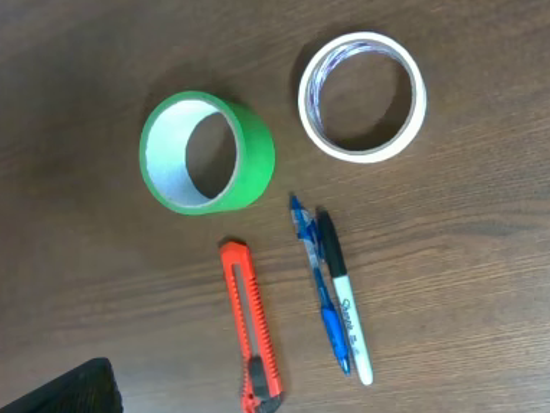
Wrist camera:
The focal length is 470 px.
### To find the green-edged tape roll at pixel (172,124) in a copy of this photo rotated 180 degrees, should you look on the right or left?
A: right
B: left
A

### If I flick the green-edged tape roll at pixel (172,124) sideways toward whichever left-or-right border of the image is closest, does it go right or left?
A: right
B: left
B

